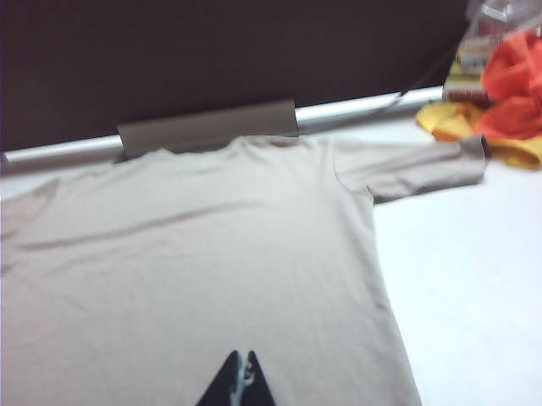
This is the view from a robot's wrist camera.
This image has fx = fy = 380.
distance from camera to the surface at x=294, y=25? (in cm)
Answer:
Roughly 69.3 centimeters.
In this image, is the surface at x=251, y=42 over 200 centimeters away from the camera?
Answer:
No.
Could you figure out which of the surface at x=524, y=190 and the surface at x=30, y=158 is farther away?
Answer:
The surface at x=30, y=158.
I want to know how far the surface at x=118, y=310 is from the camera. (in cm)
Answer:
Roughly 40.0 centimeters.
